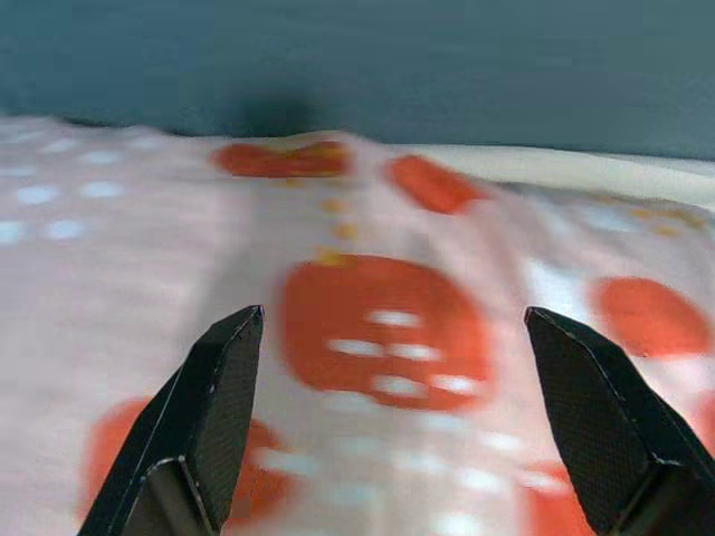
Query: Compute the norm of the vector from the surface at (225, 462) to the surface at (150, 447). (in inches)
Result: 0.6 inches
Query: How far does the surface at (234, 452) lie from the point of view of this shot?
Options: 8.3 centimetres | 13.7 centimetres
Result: 8.3 centimetres
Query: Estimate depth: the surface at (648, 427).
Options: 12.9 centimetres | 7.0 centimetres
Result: 7.0 centimetres
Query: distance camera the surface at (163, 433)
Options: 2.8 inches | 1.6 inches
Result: 2.8 inches
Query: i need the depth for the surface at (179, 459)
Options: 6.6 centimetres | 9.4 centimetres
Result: 6.6 centimetres
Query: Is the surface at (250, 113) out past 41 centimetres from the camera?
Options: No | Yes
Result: No
